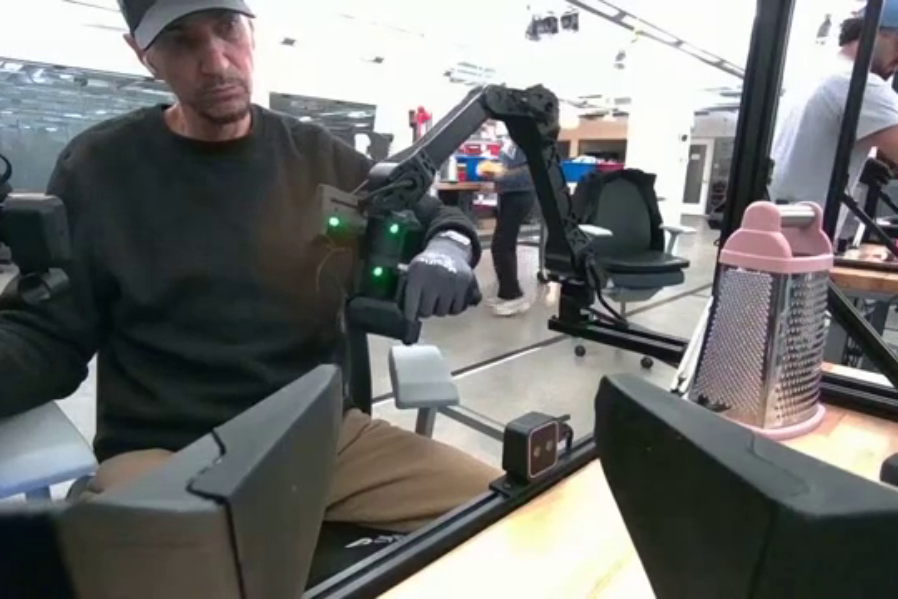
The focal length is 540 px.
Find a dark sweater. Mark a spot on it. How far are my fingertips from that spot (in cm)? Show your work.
Where the fingertips would meet: pixel (473, 387), depth ≈ 10.9 cm
Dark sweater: pixel (200, 305), depth ≈ 66.7 cm
Forward = object depth - fingertip depth = 66.7 - 10.9 = 55.8 cm
Right of the fingertips ≈ -28.4 cm
Down from the fingertips ≈ -0.6 cm
Total distance = √(forward² + right² + down²) = √(55.8² + (-28.4)² + (-0.6)²) = 62.6 cm
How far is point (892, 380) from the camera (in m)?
0.62
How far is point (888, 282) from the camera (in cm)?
154.8
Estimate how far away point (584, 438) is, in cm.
54.1
